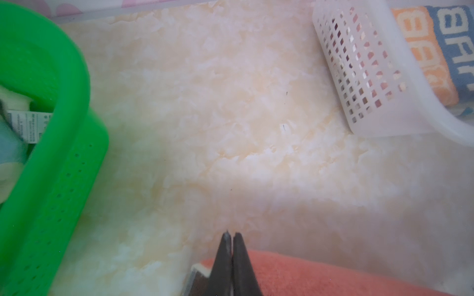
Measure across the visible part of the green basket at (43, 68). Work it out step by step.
Actual span ~ 19.0 cm
Edge pixels: (54, 24), (54, 277)
Span in pixels = 277 - 24 = 253 px
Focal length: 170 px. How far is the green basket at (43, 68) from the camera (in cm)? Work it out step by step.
Distance = focal length * actual span / span in pixels = 170 * 19.0 / 253 = 12.8 cm
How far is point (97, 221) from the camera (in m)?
0.169
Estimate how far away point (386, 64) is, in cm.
13.9
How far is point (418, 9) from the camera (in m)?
0.224
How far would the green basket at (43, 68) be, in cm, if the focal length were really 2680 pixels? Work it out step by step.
Distance = focal length * actual span / span in pixels = 2680 * 19.0 / 253 = 201.3 cm
